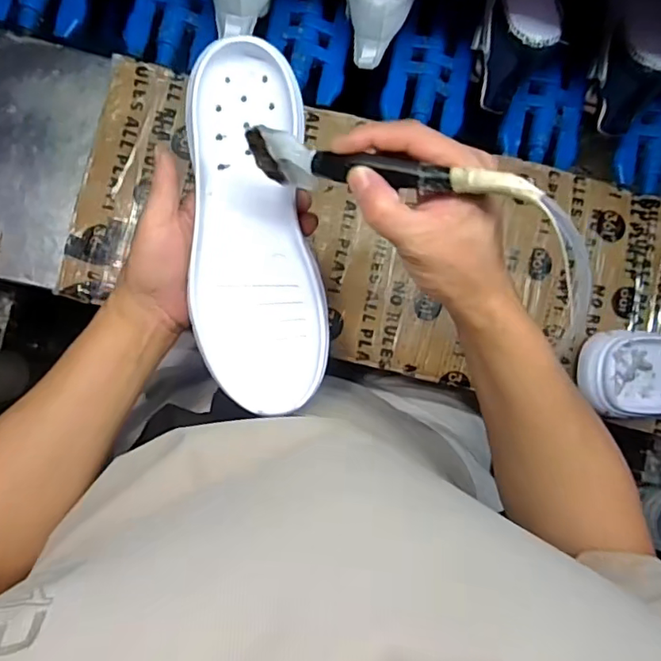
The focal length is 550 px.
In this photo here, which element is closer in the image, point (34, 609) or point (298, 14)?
point (34, 609)

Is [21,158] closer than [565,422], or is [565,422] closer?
[565,422]

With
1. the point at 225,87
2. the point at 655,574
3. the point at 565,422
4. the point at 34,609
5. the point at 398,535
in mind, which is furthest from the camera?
the point at 225,87

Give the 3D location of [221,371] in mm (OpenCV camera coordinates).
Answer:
(-80, 30, 402)

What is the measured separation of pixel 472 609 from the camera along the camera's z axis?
0.766 ft

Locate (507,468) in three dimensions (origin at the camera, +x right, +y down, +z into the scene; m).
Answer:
(0.129, 0.100, 0.399)

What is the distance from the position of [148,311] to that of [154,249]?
0.047m

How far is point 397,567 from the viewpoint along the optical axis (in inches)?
10.17

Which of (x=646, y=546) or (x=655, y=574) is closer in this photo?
(x=655, y=574)

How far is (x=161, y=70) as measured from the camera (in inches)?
21.41

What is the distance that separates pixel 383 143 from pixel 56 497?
33.1 cm

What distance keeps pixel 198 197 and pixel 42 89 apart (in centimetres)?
27.1

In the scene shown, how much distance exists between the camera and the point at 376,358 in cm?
56.1

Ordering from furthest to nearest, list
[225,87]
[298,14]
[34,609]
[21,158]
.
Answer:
[298,14]
[21,158]
[225,87]
[34,609]

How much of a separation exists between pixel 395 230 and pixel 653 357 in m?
0.407

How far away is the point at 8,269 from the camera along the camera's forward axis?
523 mm

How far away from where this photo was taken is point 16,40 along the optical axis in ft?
1.766

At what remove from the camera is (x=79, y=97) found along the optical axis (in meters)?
0.542

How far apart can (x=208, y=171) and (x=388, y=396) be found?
0.335m

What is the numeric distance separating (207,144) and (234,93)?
45 millimetres

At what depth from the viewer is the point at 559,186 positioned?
0.589 meters

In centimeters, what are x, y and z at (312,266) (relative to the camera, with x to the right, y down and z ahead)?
(-1.3, -4.8, 41.6)

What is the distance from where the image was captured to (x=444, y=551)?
278 millimetres
